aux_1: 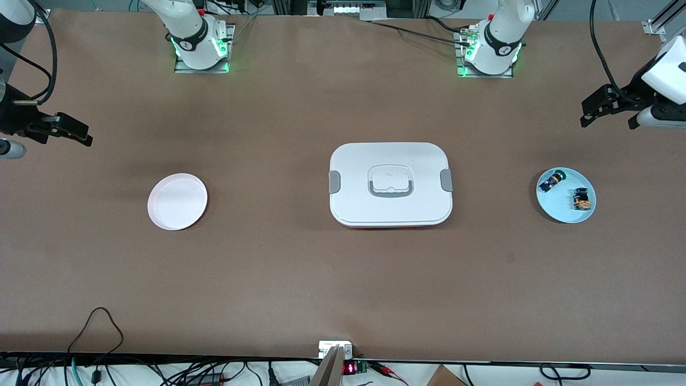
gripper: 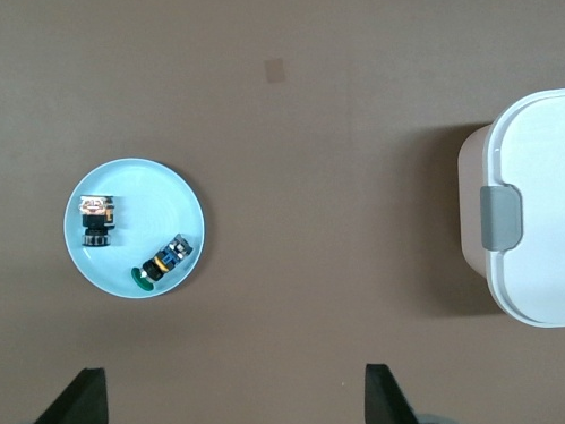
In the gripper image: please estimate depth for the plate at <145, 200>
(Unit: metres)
about 0.58 m
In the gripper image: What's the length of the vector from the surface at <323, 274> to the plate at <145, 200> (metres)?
about 0.26 m
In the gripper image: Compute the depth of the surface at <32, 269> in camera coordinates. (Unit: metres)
about 0.59 m
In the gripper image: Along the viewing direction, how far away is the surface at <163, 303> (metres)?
about 0.59 m
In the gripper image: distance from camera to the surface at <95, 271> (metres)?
about 0.58 m
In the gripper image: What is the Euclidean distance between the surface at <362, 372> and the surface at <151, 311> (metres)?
about 0.30 m
